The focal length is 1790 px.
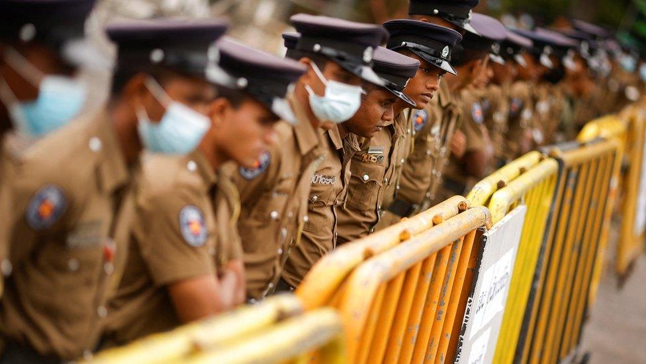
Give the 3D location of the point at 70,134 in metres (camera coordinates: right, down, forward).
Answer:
(-0.72, -0.13, 5.11)

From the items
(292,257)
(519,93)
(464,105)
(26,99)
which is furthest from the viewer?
(519,93)

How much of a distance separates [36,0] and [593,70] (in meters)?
19.4

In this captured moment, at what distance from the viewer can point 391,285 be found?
243 inches

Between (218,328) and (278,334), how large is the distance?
0.19 m

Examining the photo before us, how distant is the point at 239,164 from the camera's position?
617 centimetres

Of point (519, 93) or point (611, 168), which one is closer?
point (611, 168)

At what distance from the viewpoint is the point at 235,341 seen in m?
4.30

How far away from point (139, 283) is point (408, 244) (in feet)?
3.47

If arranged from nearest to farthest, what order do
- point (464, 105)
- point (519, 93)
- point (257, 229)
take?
point (257, 229) < point (464, 105) < point (519, 93)

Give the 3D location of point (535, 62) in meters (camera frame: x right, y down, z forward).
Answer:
(2.17, -1.22, 18.30)

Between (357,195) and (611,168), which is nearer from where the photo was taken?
(357,195)

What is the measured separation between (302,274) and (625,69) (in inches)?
955

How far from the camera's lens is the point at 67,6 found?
517 centimetres

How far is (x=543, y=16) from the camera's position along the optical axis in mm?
39000

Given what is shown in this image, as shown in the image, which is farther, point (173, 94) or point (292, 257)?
point (292, 257)

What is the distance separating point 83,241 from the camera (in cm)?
508

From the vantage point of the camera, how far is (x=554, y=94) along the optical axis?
21141mm

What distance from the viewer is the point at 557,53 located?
19.8m

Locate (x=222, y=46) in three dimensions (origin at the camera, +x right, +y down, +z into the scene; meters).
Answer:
(-0.35, -0.47, 6.22)

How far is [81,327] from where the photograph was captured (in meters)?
5.26

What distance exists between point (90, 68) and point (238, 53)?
1.07m

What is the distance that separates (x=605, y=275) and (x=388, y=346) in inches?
631
